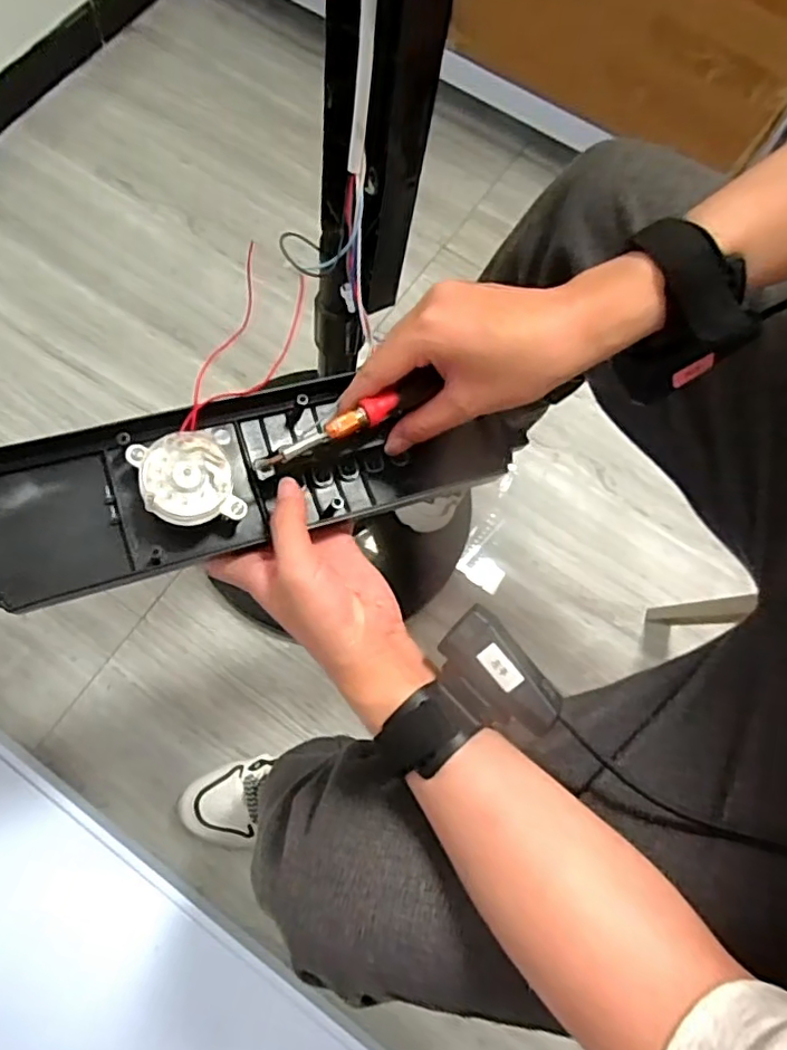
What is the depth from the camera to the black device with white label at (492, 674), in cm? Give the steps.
Edge pixels: (449, 629), (549, 729)
True span across the view ≈ 7.5 cm
Span in pixels = √((549 - 449)² + (729 - 629)²) = 141 px
Focal length ≈ 640 px
Depth = focal length · true span / span in pixels = 640 · 7.5 / 141 = 34.0 cm
